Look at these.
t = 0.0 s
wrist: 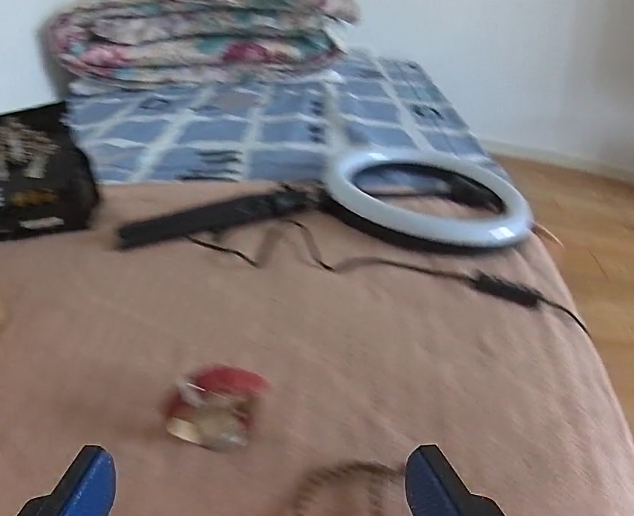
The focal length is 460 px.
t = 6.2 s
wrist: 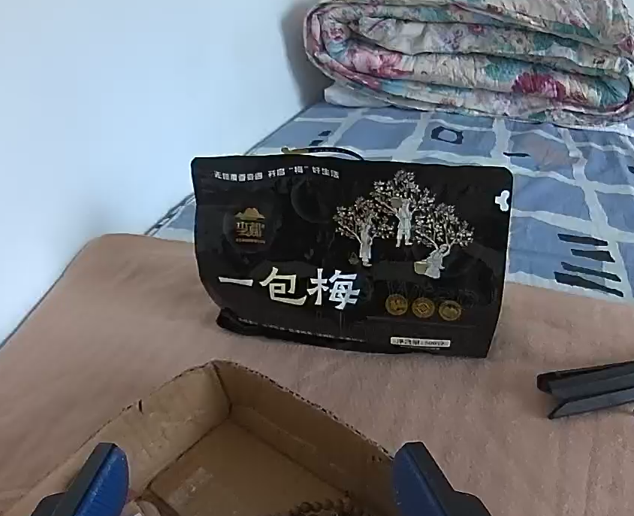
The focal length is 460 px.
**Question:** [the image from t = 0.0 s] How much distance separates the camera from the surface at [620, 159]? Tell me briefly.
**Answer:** Its depth is about 156.2 cm.

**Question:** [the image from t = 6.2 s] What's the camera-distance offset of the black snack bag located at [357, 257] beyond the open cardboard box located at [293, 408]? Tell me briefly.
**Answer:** Close to 7.8 cm.

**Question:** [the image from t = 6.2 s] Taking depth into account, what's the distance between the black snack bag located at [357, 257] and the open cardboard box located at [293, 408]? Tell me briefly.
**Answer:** Around 12.4 cm.

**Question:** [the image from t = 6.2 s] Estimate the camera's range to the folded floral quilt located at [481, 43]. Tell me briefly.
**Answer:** Somewhere near 82.1 cm.

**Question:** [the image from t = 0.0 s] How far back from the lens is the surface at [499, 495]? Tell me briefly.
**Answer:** It's roughly 24.4 cm from the lens.

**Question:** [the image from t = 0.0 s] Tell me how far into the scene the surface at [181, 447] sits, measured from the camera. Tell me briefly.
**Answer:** Its depth is about 26.4 cm.

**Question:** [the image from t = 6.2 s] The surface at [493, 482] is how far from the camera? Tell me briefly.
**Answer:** 25.5 cm from the camera.

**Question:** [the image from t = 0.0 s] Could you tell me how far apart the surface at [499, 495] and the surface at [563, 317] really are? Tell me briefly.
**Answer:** About 20.8 cm, straight-line.

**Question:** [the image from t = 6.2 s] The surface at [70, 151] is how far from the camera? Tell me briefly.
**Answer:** 49.0 cm or so.

